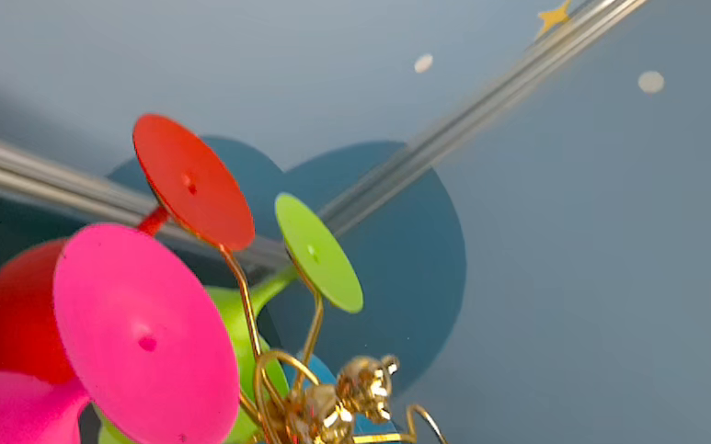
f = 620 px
> Between the surface at 464,2 and the surface at 182,431, what's closest to the camera?
surface at 182,431
> What depth would a depth sensor at the camera report for the surface at 409,176? Report lengths in cm. Number only.
98.5
> For this image, determine the depth of the surface at 552,69. Report lengths in cm. Number only.
93.4
> Does the surface at 566,277 lie beyond 200 centimeters of the camera? True or false?
False.
> distance camera the surface at 362,377
Report lengths in cm. Number only.
25.6
> Depth estimate for the surface at 303,248, please. Report lengths in cm. Number only.
34.9
> For the log: distance between the surface at 303,248 and the surface at 552,69? Report lengths in cm. Number only.
67.8
